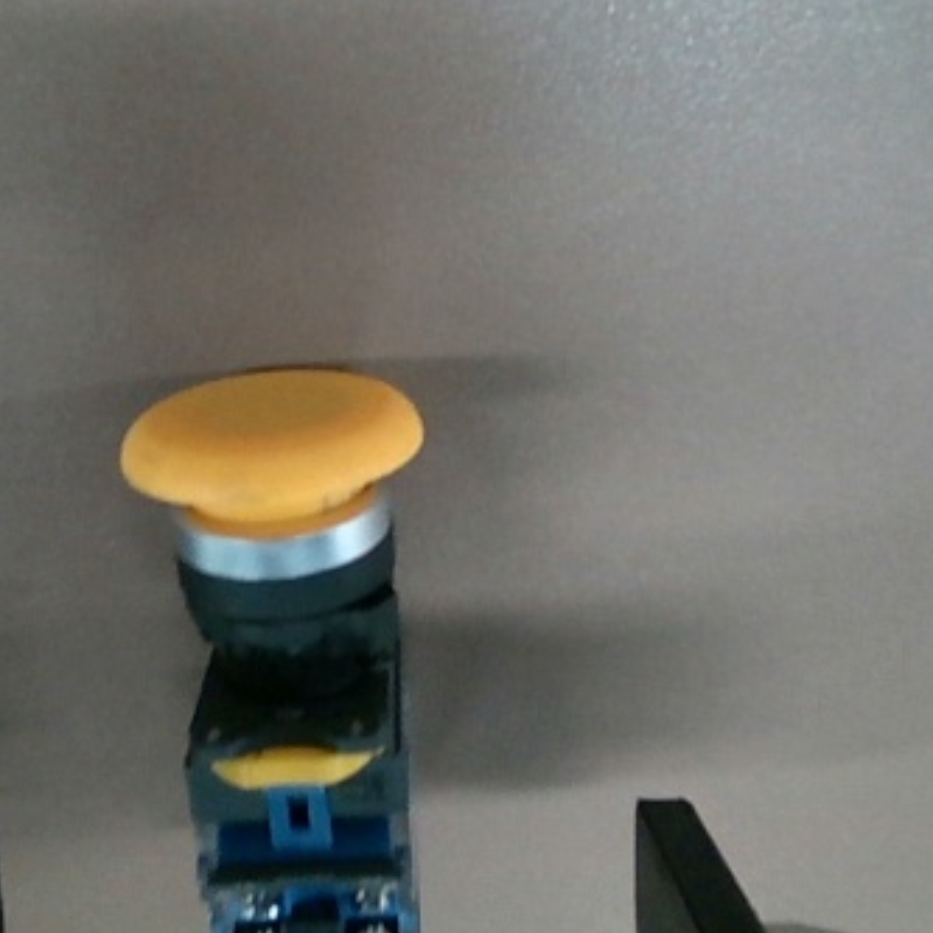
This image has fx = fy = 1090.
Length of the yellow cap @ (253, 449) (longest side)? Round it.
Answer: Maybe 4 cm.
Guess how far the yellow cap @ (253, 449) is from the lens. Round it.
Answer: Close to 14 cm.
